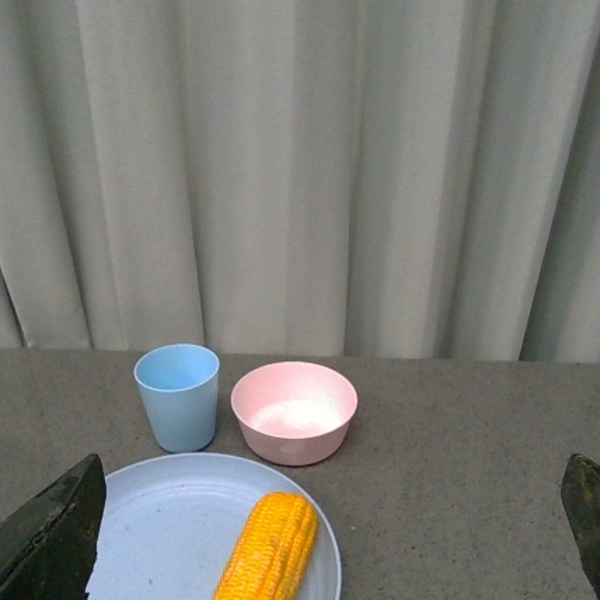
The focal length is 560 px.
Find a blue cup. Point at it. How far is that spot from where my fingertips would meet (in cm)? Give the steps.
Where the fingertips would meet: pixel (321, 468), depth ≈ 10.0 cm
Blue cup: pixel (174, 375), depth ≈ 54.9 cm
Ahead = object depth - fingertip depth = 54.9 - 10.0 = 44.9 cm
Right of the fingertips ≈ -10.9 cm
Down from the fingertips ≈ 0.9 cm
Distance = sqrt(ahead^2 + right^2 + down^2) = sqrt(44.9^2 + (-10.9)^2 + 0.9^2) = 46.2 cm
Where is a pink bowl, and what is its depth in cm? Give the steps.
Position in the image: (293, 407)
Opposite edges: (234, 413), (353, 413)
Apparent span = 353 - 234 = 119 px
Actual span ≈ 11.5 cm
Distance = focal length * actual span / apparent span = 560 * 11.5 / 119 = 54.1 cm
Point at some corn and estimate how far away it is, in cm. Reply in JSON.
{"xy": [262, 578], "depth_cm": 35.8}
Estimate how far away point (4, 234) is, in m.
0.600
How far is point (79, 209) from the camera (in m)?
0.623
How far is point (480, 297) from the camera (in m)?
0.664
